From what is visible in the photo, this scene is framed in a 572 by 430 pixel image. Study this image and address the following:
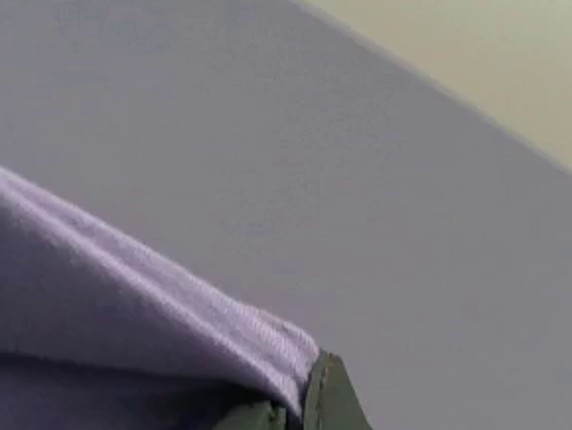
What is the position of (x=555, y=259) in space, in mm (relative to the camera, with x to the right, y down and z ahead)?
(273, 45, 764)

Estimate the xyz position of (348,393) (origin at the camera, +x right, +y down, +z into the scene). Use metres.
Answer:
(0.010, 0.028, 0.119)

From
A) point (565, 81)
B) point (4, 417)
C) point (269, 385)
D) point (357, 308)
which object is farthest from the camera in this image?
point (565, 81)

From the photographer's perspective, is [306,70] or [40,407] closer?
[40,407]

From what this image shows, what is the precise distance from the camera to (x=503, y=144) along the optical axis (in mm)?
787

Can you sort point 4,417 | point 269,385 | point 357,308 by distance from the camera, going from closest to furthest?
1. point 269,385
2. point 4,417
3. point 357,308

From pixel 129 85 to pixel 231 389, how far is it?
0.708m

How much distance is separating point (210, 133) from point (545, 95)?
0.365 m

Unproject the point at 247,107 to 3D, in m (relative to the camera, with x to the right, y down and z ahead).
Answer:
(-0.037, -0.107, 0.798)

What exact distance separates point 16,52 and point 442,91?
433 millimetres

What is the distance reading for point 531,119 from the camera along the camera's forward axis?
0.838 meters

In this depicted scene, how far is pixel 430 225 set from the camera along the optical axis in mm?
773

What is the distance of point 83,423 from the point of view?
0.450 ft

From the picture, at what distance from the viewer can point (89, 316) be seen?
0.420 ft

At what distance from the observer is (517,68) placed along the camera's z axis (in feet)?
2.775

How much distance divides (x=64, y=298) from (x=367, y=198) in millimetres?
662

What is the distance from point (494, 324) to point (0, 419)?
0.670 meters

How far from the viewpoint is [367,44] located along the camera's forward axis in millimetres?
808

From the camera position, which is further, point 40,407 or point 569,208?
point 569,208

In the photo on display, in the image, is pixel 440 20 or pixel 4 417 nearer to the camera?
pixel 4 417

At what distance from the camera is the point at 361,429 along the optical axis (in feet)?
0.331

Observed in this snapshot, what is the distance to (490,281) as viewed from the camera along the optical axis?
761mm

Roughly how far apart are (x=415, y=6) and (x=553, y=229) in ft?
0.944
